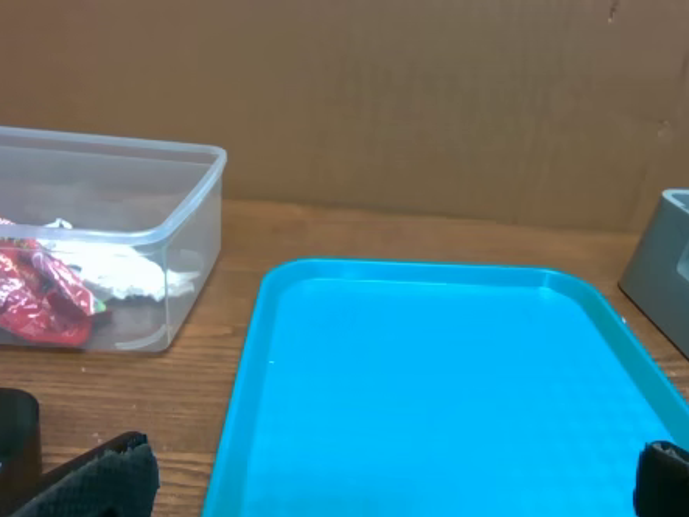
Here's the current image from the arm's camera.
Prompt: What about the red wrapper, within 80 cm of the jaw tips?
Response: Yes.

